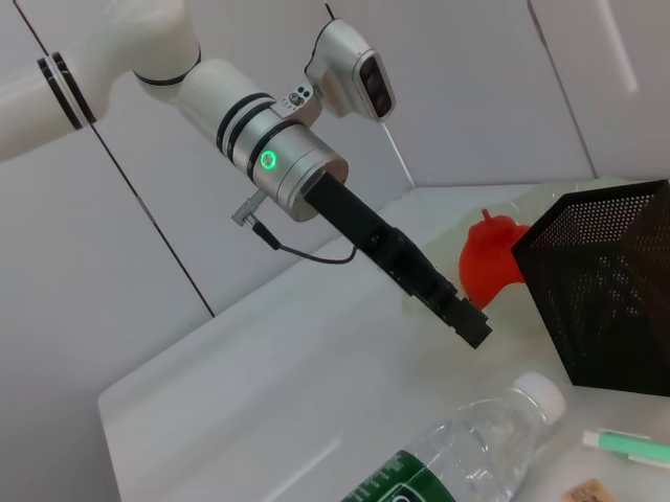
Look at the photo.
[request] I'd like the distance from the camera to the point at x=611, y=224.
1) 23.2 centimetres
2) 7.0 centimetres
3) 42.4 centimetres
4) 12.7 centimetres
[reply] 3) 42.4 centimetres
[request] Of the point at x=651, y=163 and the point at x=407, y=428, is the latter farther from the camera?
1) No
2) Yes
[reply] 1) No
[request] Please determine whether the point at x=293, y=393 is closer to the camera than the point at x=277, y=265.
1) Yes
2) No
[reply] 1) Yes
[request] Now find how far the point at x=293, y=393 is from the point at x=412, y=320.
1) 85.1 centimetres
2) 25.5 centimetres
3) 46.6 centimetres
4) 14.0 centimetres
[reply] 4) 14.0 centimetres
[request] What's the length of the vector from the point at x=407, y=428 to the point at x=651, y=163?
1) 38.9 centimetres
2) 16.5 centimetres
3) 25.3 centimetres
[reply] 1) 38.9 centimetres
[request] What's the distance to the point at x=280, y=306 from the camera position?
1) 166.7 centimetres
2) 87.6 centimetres
3) 317.3 centimetres
[reply] 2) 87.6 centimetres
